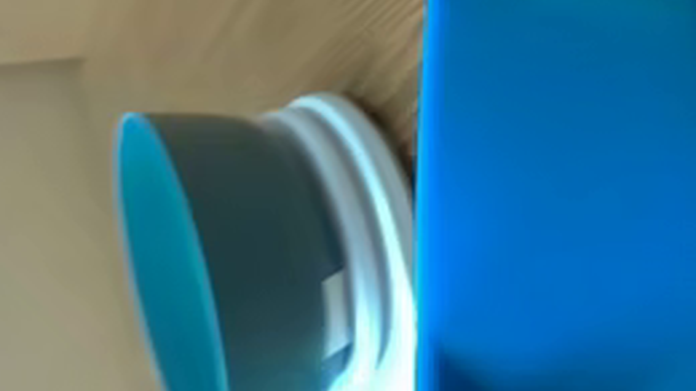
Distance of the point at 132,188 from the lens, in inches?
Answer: 18.2 in
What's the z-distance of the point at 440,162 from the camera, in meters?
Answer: 0.109 m
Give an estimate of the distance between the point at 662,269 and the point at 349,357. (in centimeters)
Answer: 29.1 cm
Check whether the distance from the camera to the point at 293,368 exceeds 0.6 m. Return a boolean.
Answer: false
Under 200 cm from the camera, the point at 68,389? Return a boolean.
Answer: true
